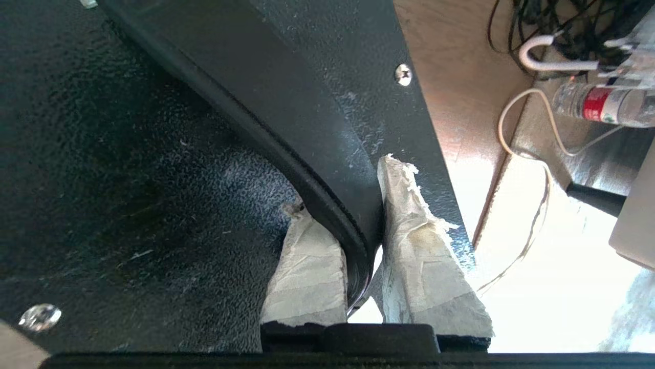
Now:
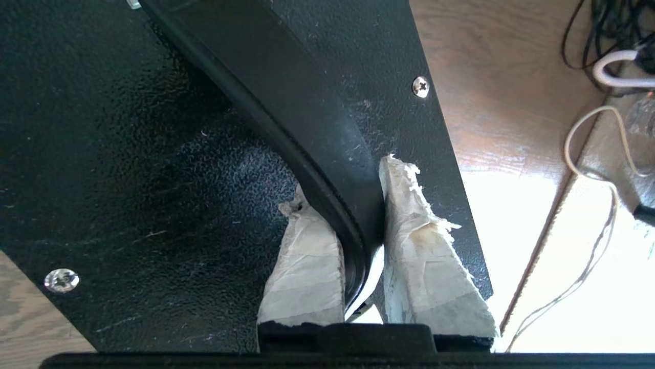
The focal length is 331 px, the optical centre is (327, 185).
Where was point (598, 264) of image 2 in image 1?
[537, 240]
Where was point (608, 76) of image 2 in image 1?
[532, 60]
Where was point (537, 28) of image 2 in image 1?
[463, 14]
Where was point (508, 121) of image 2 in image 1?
[442, 104]
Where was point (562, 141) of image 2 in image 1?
[495, 122]
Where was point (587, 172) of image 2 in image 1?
[521, 152]
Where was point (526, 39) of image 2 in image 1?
[453, 23]
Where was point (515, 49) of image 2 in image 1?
[443, 34]
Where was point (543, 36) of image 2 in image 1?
[469, 21]
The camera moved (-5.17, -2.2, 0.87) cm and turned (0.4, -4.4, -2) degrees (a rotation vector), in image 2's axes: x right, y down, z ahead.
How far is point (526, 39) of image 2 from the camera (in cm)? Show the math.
Same point in image 1: (453, 23)
Lens distortion: small
Corrected for the turn = (453, 23) rotated by (-0.4, 4.4, 2) degrees = (488, 26)
Parallax in x = 488 - 526 = -38 px
Pixels from centre = 488 - 327 = 161 px
Depth = (focal length × move right - pixels from centre × move ahead) / parallax = (331 × (-5.17) - 161 × 0.87) / (-38) = (-1711.27 - 140.07) / (-38) = -1851.34 / (-38) = 48.7 cm
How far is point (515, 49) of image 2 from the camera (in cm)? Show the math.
Same point in image 1: (443, 34)
Lens distortion: small
Corrected for the turn = (443, 34) rotated by (-0.4, 4.4, 2) degrees = (477, 37)
Parallax in x = 477 - 515 = -38 px
Pixels from centre = 477 - 327 = 150 px
Depth = (focal length × move right - pixels from centre × move ahead) / parallax = (331 × (-5.17) - 150 × 0.87) / (-38) = (-1711.27 - 130.5) / (-38) = -1841.77 / (-38) = 48.5 cm
